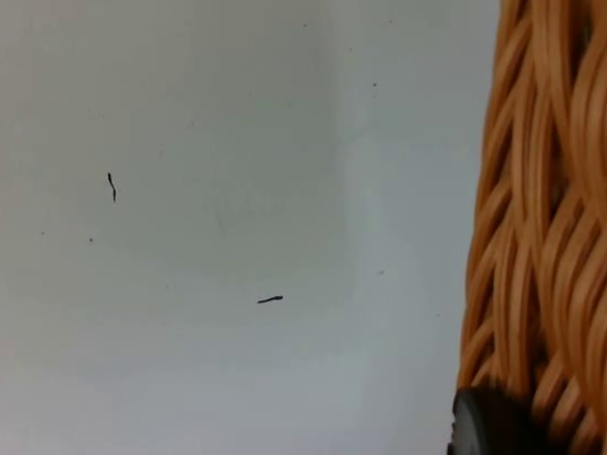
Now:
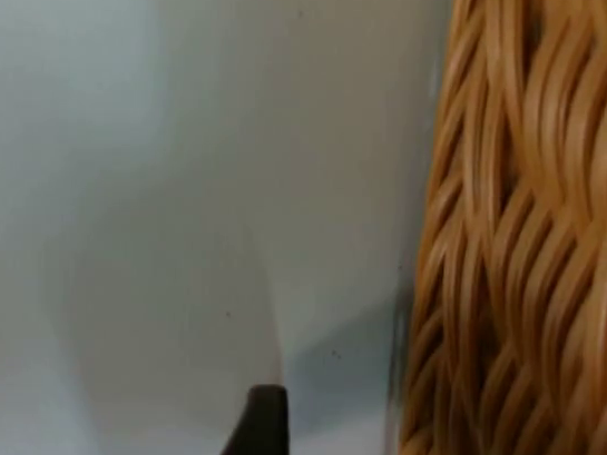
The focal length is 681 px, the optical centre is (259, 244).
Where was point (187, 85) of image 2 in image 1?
[25, 0]
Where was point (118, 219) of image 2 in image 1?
[2, 44]
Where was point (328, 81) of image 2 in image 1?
[81, 3]
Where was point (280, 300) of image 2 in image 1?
[70, 87]
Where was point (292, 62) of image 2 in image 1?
out of view
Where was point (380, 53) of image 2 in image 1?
out of view
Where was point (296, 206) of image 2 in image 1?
[73, 49]
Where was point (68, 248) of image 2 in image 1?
out of view
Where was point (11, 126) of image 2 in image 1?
out of view
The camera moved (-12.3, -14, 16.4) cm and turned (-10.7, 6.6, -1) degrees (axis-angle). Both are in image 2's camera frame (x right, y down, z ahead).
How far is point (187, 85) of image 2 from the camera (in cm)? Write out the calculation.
Same point in image 1: (25, 0)
Lens distortion: small
Corrected for the turn = (25, 0) rotated by (10.7, -6.6, 1) degrees = (-88, -179)
Disparity in x = -88 - 187 = -275 px
Pixels from centre = -88 - 259 = -347 px
Depth = (focal length · move right - pixels from centre · move ahead) / disparity = (681 · (-12.3) - (-347) · 16.4) / (-275) = (-8376.3 - (-5690.8)) / (-275) = -2685.5 / (-275) = 9.8 cm
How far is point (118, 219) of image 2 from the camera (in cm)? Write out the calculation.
Same point in image 1: (2, 44)
Lens distortion: small
Corrected for the turn = (2, 44) rotated by (10.7, -6.6, 1) degrees = (-113, -126)
Disparity in y = -126 - 219 = -345 px
Pixels from centre = -126 - 244 = -370 px
Depth = (focal length · move down - pixels from centre · move ahead) / disparity = (681 · (-14) - (-370) · 16.4) / (-345) = (-9534 - (-6068)) / (-345) = -3466 / (-345) = 10.0 cm
